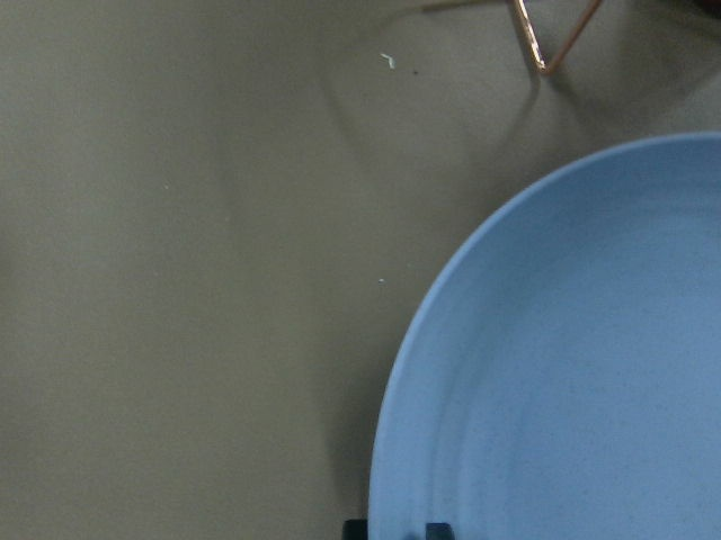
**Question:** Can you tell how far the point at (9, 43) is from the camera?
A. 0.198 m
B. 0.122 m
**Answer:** A

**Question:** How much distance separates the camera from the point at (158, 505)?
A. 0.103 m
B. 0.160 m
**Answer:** B

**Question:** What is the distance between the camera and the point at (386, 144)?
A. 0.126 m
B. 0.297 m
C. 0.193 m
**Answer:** C

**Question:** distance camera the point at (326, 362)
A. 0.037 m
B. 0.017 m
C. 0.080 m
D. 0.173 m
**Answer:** D

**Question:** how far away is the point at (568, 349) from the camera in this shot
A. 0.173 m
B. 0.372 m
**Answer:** A

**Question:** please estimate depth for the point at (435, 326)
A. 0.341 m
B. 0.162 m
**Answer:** B

